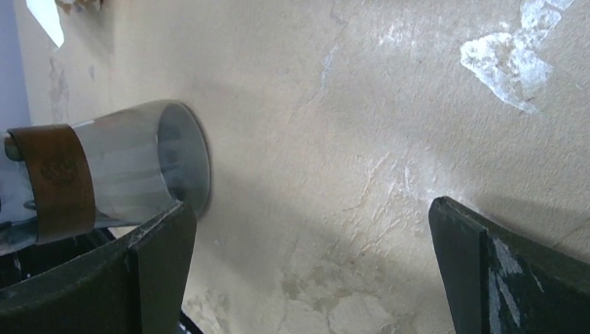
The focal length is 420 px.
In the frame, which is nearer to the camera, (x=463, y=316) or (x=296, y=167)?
(x=463, y=316)

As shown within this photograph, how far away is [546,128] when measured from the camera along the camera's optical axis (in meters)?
0.128

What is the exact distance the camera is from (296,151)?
220mm

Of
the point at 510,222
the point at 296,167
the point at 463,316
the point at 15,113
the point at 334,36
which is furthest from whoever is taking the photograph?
the point at 15,113

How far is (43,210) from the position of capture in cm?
23.3

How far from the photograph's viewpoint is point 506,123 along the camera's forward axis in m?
0.137

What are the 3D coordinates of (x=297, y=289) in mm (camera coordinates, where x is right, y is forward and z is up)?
(1, 241, -70)

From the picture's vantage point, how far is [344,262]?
8.17 inches

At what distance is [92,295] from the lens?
8.3 cm

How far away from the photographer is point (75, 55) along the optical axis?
1.552 feet

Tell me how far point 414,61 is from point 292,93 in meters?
0.072

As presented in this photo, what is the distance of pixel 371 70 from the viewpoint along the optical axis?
0.175 m

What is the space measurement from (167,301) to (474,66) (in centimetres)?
12.3

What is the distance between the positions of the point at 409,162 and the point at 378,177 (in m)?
0.018

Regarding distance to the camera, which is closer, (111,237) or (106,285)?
(106,285)

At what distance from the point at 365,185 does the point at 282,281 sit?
9.5 centimetres

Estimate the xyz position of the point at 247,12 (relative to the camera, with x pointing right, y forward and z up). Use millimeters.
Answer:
(-25, 230, 83)

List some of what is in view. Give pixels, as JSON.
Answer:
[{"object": "wooden ring", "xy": [85, 179]}]
